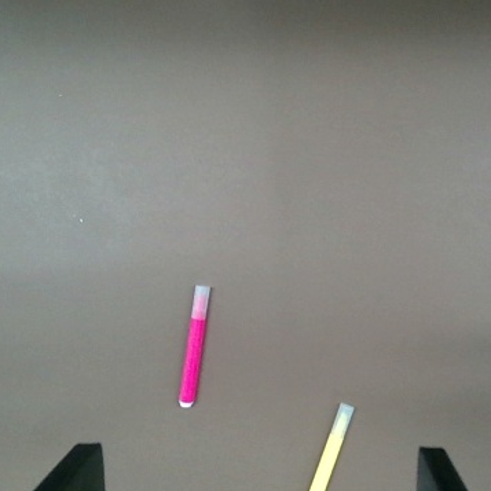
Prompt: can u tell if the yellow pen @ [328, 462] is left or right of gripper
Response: Right

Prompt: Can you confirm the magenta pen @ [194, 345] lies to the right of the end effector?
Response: No

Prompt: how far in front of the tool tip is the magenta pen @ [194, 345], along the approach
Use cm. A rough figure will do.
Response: 41 cm

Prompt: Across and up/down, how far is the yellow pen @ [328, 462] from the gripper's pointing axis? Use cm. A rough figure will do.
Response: Right by 4 cm and down by 20 cm

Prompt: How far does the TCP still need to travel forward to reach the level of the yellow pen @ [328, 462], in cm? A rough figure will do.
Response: 40 cm

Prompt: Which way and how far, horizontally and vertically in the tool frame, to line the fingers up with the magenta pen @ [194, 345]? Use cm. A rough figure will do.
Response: Left by 10 cm and down by 7 cm

